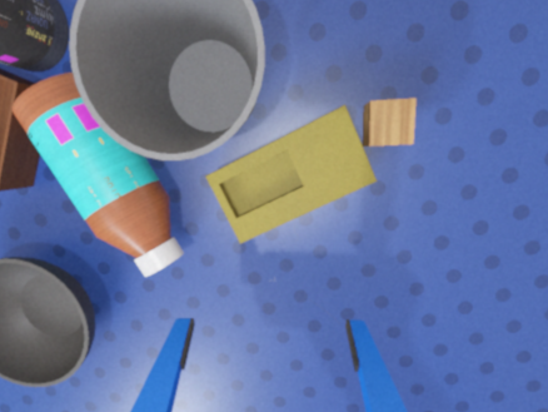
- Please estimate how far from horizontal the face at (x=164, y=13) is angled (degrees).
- 81°
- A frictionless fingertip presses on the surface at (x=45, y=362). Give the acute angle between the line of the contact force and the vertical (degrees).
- 59°
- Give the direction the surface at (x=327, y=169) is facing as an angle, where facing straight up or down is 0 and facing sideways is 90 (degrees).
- 0°
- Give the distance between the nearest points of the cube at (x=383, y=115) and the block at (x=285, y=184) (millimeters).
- 4 mm
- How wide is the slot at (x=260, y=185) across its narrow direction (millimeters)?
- 24 mm
